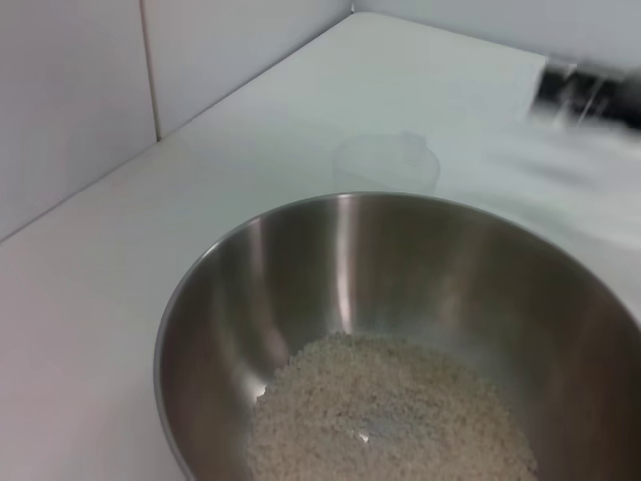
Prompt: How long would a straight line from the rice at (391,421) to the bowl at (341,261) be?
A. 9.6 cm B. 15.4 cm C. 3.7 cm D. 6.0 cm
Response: A. 9.6 cm

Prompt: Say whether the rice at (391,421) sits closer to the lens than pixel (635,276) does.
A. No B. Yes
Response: B. Yes

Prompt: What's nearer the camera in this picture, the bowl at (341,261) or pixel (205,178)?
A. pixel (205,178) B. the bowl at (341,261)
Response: B. the bowl at (341,261)

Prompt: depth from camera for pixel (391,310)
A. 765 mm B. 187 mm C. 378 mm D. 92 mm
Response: C. 378 mm

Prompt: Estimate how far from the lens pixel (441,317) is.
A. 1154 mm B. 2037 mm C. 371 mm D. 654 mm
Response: C. 371 mm

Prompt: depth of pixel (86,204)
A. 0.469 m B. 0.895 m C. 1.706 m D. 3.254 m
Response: A. 0.469 m

